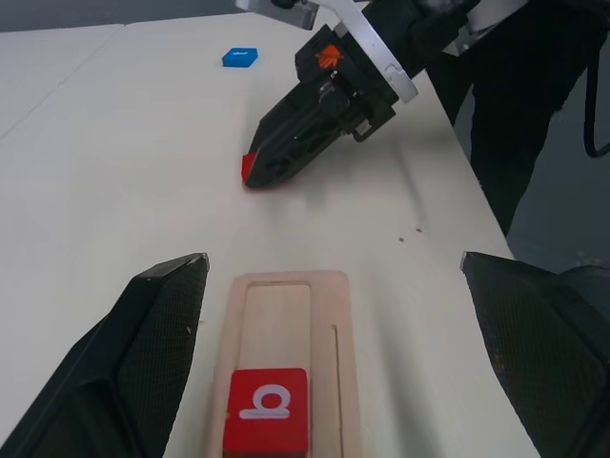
Say whether the surface at (300, 289) is located less than 50 centimetres from the camera that shot this.
1. Yes
2. No
=> 1.
Looking at this photo, what's the depth of the surface at (520, 318)?
1. 7.8 centimetres
2. 5.0 centimetres
3. 12.2 centimetres
4. 19.0 centimetres
=> 1.
I need to know which of the surface at (185, 377) and the surface at (235, 364) is farther from the camera.
1. the surface at (235, 364)
2. the surface at (185, 377)
=> 1.
Checking: how far is the surface at (520, 318) from the surface at (89, 383)?
1. 13.8 centimetres
2. 8.1 centimetres
=> 2.
is the surface at (421, 370) nearer to camera compared to the surface at (184, 348)
1. Yes
2. No
=> 2.
